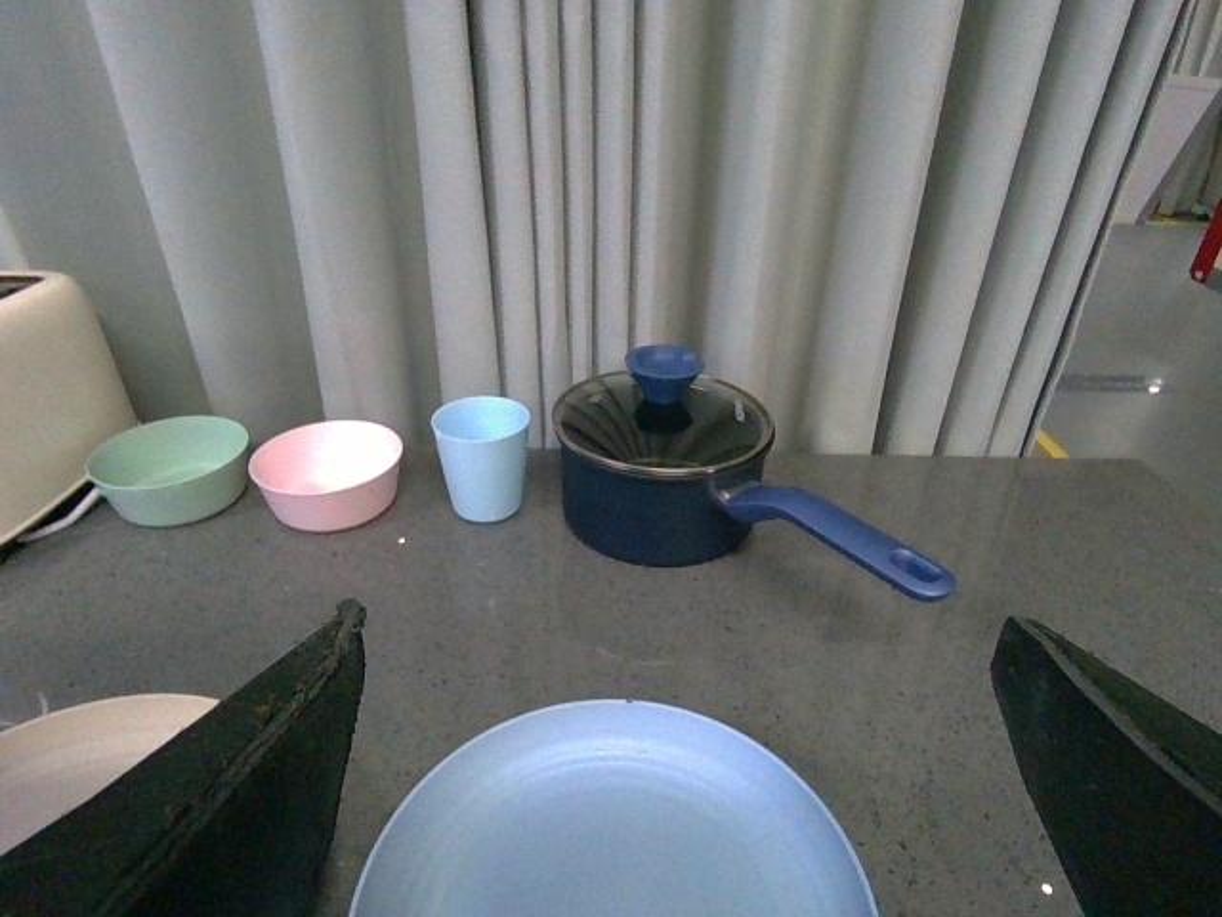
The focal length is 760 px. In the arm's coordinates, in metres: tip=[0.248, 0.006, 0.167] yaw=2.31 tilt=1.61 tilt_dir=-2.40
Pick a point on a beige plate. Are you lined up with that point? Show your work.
Beige plate: at (69, 753)
Going straight down, the gripper lands: below the picture
Offset right in the picture ≈ -0.294 m
Offset up in the picture ≈ 0.197 m
Picture right, in the arm's axes = (cos(yaw), sin(yaw)) = (cos(2.31), sin(2.31)) = (-0.674, 0.739)
Picture up, in the arm's axes = (-sin(yaw), cos(yaw)) = (-0.739, -0.674)
Move = offset right × picture right + offset up × picture up = -0.294 × (-0.674, 0.739) + 0.197 × (-0.739, -0.674) = (0.053, -0.350) m
Goal = tip + move = (0.248, 0.006) + (0.053, -0.350) = (0.301, -0.344) m
Length of the move = √(0.053² + (-0.350)²) = 0.354 m
Lined up (within 0.02 m)? 0.354 ≥ 0.02, so no
